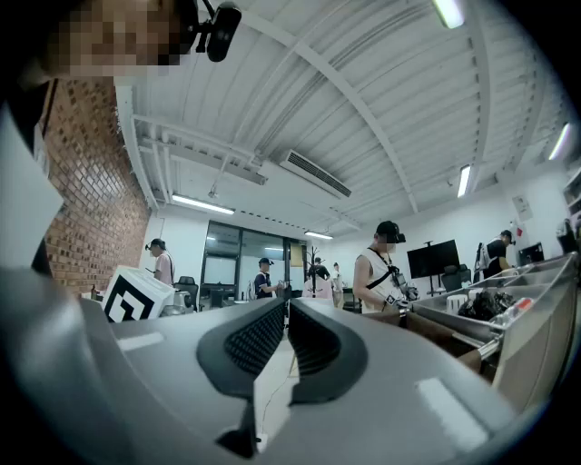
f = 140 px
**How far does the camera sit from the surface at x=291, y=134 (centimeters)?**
190

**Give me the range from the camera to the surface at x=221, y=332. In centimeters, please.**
5

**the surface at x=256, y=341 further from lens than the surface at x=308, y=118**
no

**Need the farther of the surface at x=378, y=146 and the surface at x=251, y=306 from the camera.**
surface at x=378, y=146

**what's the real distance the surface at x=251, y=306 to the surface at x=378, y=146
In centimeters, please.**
269

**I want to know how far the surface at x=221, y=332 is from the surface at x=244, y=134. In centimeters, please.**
246

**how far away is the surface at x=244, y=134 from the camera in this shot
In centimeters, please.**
190

